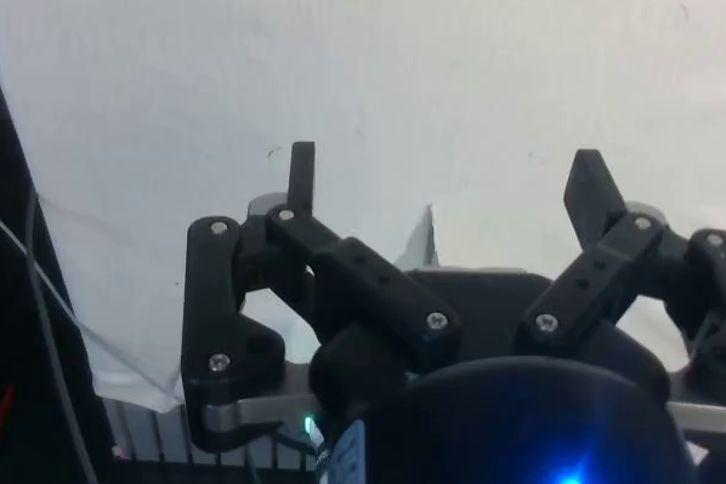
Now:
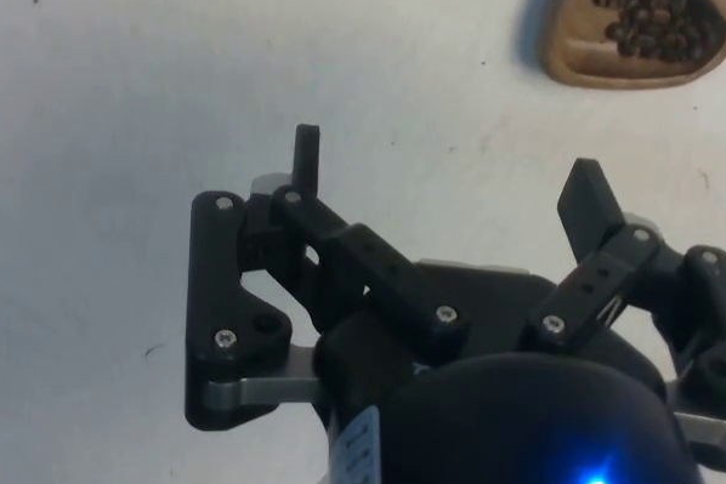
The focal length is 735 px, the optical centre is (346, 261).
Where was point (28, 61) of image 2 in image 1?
out of view
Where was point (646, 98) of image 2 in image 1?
out of view
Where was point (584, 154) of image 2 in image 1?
out of view
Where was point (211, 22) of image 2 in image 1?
out of view
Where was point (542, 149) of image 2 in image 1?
out of view
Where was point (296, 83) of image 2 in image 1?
out of view
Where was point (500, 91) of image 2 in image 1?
out of view
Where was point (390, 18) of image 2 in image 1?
out of view
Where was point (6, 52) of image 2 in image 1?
out of view
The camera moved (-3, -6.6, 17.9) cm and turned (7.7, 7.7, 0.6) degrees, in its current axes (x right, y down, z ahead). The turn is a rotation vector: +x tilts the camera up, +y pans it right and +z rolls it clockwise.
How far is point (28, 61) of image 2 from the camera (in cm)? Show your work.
In image 1: out of view, so can't triangulate
Depth ≈ 35.2 cm
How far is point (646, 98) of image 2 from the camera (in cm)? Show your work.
In image 1: out of view, so can't triangulate
Depth ≈ 38.4 cm
